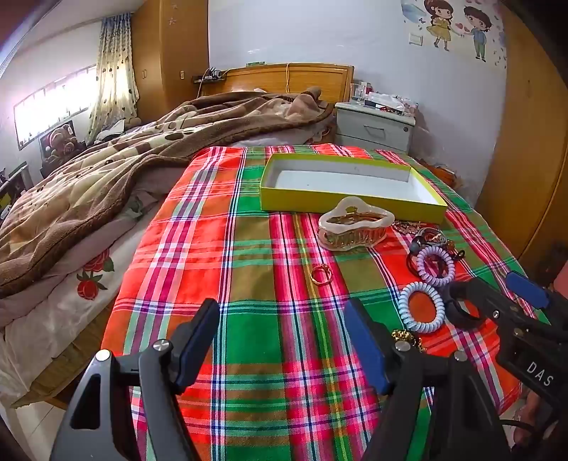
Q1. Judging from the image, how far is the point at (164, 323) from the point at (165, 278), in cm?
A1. 5.2 cm

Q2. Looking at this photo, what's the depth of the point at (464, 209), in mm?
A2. 313 mm

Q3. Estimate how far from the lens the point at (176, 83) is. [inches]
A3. 56.3 in

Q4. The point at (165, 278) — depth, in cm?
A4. 19.8 cm

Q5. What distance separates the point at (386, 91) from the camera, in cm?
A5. 105.2 cm

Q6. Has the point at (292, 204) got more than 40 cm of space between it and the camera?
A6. Nope

